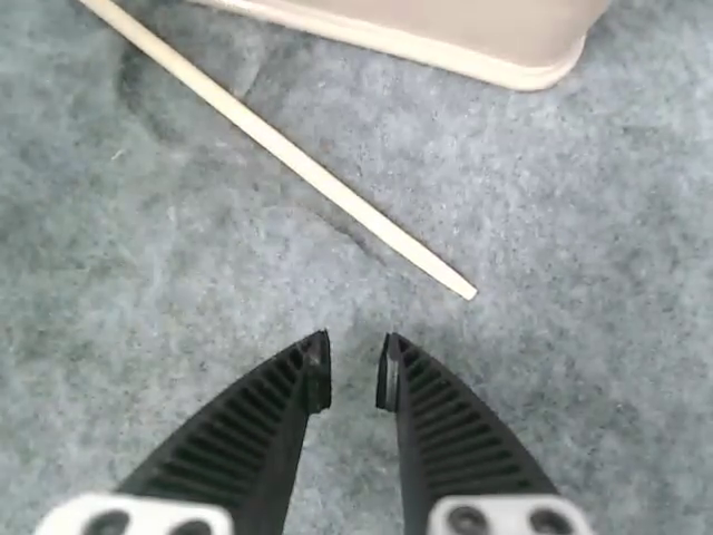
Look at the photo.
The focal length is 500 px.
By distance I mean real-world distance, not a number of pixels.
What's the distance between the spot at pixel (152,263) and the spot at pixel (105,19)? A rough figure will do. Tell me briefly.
That's roughly 7 cm.
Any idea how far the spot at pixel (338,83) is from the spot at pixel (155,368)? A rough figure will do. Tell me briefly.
Around 10 cm, point to point.
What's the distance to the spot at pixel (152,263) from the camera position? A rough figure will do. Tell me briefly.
Close to 14 cm.
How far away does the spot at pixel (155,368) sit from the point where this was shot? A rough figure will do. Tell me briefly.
14 cm, roughly.
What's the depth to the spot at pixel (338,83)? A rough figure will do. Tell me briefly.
Roughly 15 cm.
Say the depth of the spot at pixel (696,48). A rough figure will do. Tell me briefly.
The spot at pixel (696,48) sits about 15 cm away.
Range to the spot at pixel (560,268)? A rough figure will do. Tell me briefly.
Roughly 14 cm from the viewpoint.
